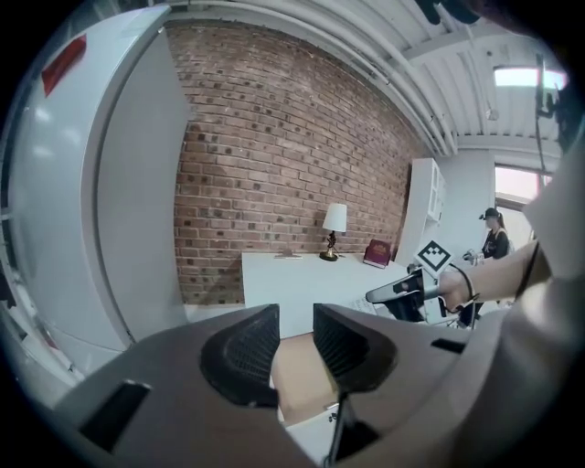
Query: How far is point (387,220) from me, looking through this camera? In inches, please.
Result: Approximately 52 inches
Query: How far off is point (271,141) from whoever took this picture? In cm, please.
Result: Approximately 72 centimeters
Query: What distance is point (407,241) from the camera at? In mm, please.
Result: Approximately 1349 millimeters
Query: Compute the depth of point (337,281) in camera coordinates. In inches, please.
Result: Approximately 26 inches
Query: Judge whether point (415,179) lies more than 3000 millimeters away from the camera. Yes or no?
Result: No
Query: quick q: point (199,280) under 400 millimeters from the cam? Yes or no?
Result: No
